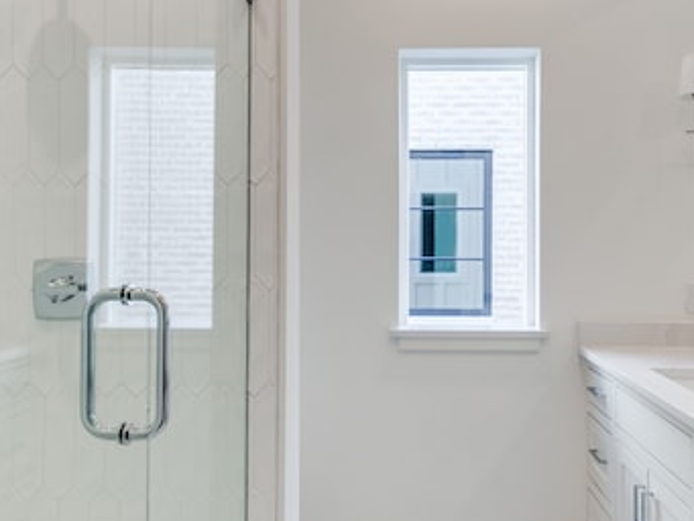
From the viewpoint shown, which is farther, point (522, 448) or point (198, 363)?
point (522, 448)

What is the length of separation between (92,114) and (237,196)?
0.35m

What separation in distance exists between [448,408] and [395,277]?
0.57m

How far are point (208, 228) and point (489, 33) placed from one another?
150cm

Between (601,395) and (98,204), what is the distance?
5.69ft

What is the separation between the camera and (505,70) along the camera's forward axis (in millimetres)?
2477

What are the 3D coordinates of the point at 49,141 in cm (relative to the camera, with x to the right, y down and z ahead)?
(-64, -26, 143)

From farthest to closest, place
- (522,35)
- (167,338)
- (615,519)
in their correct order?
(522,35) → (615,519) → (167,338)

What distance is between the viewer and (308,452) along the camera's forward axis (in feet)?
8.30

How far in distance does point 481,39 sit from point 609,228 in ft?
3.03

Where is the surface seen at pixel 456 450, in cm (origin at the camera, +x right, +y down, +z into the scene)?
(45, 76, 244)

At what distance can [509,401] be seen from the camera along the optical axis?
2.41 m

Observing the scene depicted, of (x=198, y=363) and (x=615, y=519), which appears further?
(x=615, y=519)

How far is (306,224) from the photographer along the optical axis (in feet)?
8.18

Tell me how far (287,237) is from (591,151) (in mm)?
1395

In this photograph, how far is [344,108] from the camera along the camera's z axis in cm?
246

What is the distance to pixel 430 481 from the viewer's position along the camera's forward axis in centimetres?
246

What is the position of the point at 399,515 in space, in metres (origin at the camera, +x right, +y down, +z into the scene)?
(0.23, 1.02, 2.47)

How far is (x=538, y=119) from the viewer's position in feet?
7.75

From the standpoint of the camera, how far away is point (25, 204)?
1.43 m

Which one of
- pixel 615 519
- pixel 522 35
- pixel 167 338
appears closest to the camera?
pixel 167 338

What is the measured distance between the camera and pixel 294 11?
1.57m

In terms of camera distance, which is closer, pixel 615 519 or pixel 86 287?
pixel 86 287
